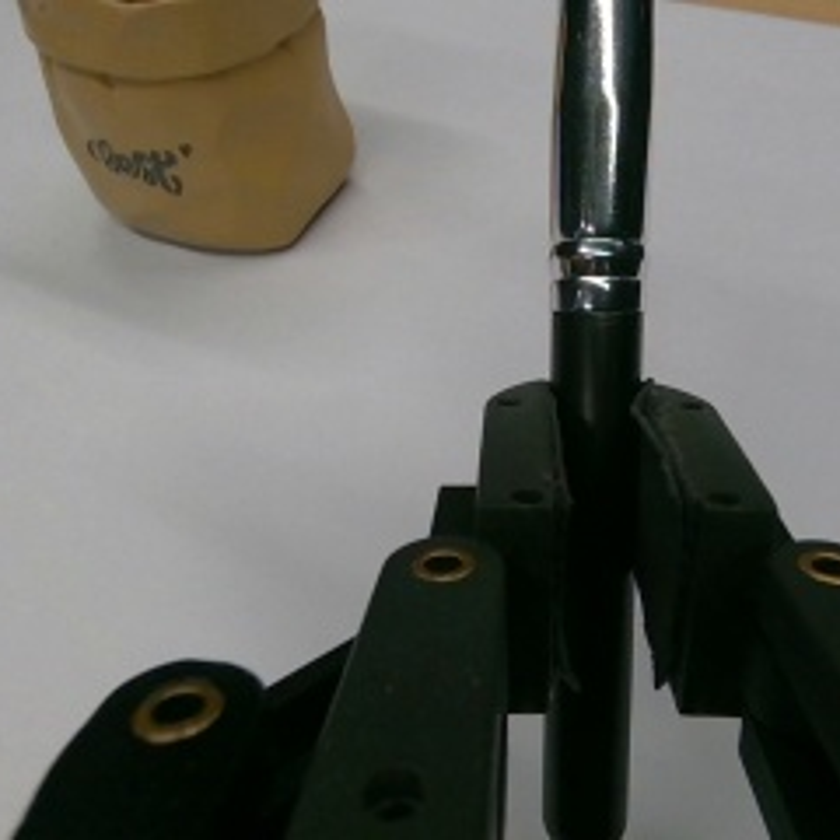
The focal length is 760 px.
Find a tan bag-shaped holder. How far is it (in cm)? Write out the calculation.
Pixel: (201, 117)
Endpoints: (61, 126), (351, 126)
Apparent size = 351 - 61 = 290 px
True size ≈ 8.2 cm
Depth = focal length · true size / apparent size = 760 · 8.2 / 290 = 21.5 cm
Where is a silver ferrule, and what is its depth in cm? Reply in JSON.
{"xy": [603, 85], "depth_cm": 8.0}
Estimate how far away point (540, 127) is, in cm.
28.0
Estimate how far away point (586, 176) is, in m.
0.082
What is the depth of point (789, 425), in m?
0.188
